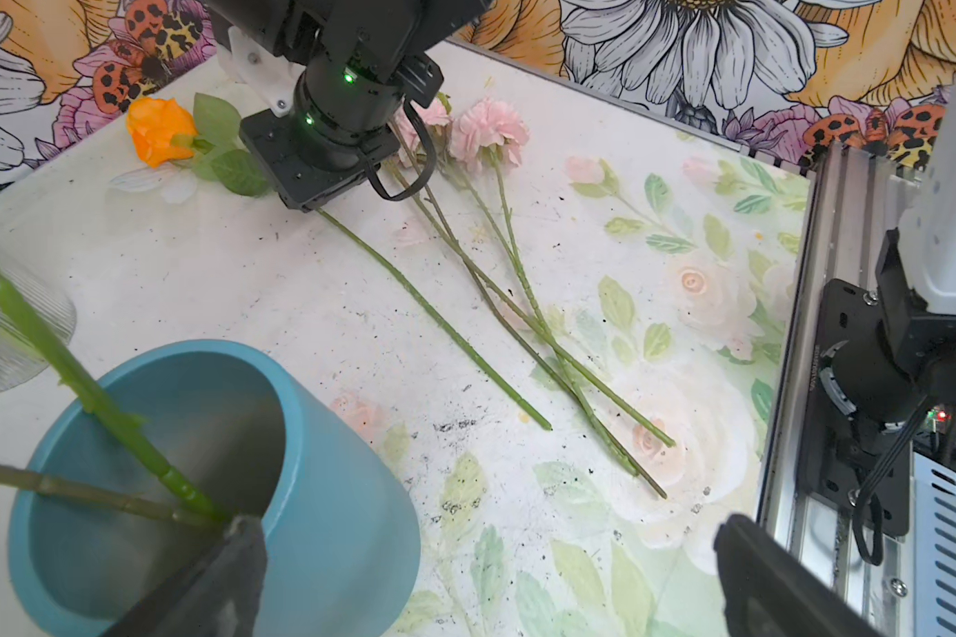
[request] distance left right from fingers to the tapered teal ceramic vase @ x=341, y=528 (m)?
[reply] Left by 0.050 metres
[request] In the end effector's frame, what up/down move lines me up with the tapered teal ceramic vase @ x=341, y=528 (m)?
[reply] Down by 0.047 metres
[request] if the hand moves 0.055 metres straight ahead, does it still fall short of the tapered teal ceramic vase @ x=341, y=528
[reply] Nope
